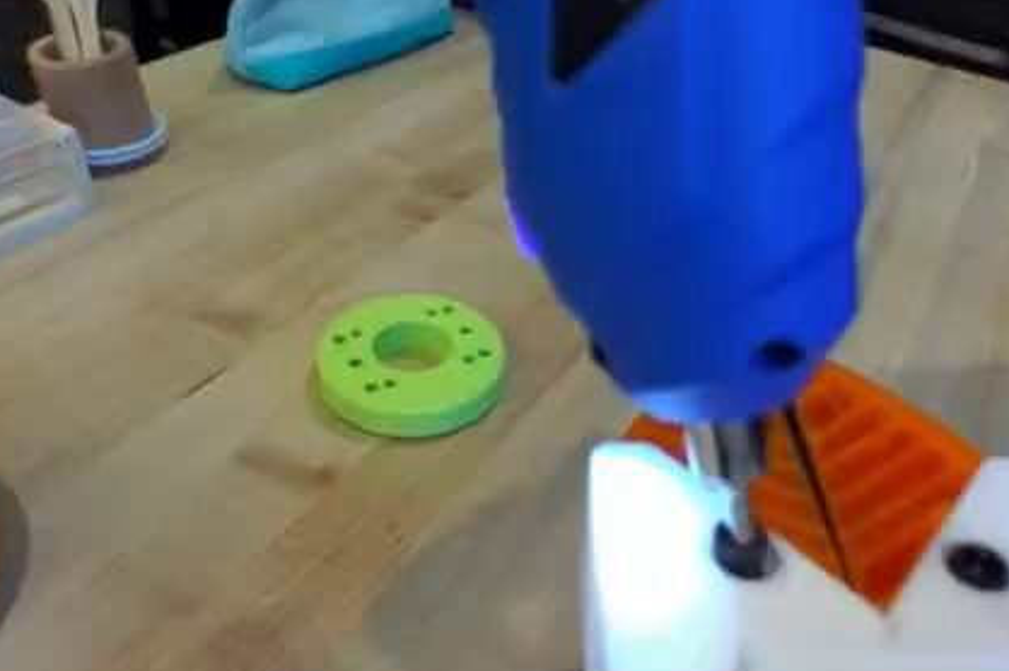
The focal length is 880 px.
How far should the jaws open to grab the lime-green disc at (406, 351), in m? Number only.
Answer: 0.09
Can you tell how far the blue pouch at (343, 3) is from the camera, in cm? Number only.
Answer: 69
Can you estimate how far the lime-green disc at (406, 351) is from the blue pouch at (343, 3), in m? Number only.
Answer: 0.38
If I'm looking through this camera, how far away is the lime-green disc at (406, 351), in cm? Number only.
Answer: 43
